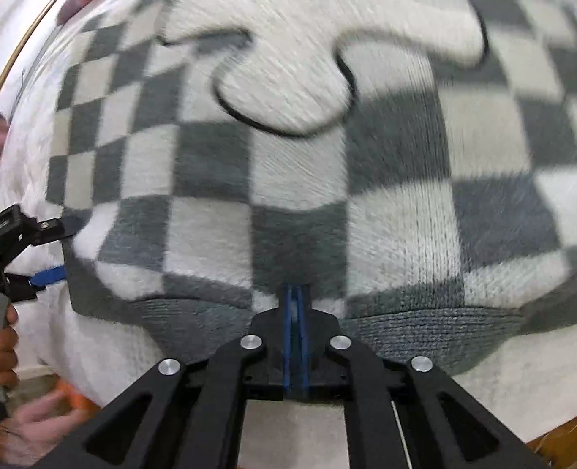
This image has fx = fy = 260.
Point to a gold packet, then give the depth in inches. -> Not in this picture
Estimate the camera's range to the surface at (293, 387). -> 2.7 in
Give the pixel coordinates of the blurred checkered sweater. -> (290, 189)
